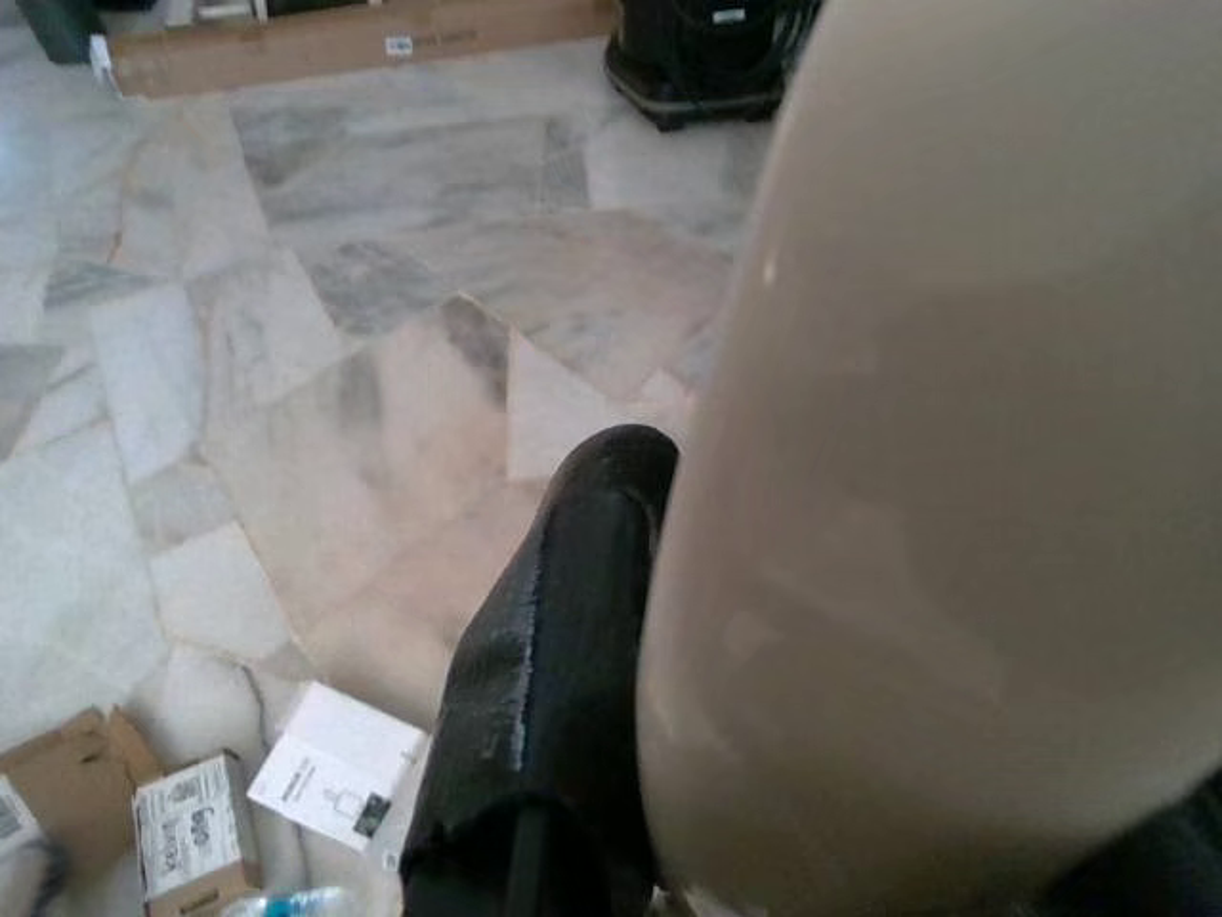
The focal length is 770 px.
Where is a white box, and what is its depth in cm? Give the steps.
Pixel: (344, 776)
Opposite edges: (281, 734), (394, 797)
Size in the image = √((394 - 281)² + (797 - 734)²) = 129 px
Physical size ≈ 11.9 cm
Distance = focal length × physical size / size in the image = 770 × 11.9 / 129 = 71.0 cm
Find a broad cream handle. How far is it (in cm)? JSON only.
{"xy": [955, 499], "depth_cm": 5.3}
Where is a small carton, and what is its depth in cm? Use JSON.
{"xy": [189, 841], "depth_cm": 64.2}
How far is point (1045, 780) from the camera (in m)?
0.060
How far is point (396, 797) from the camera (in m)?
0.671
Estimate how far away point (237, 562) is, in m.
0.843
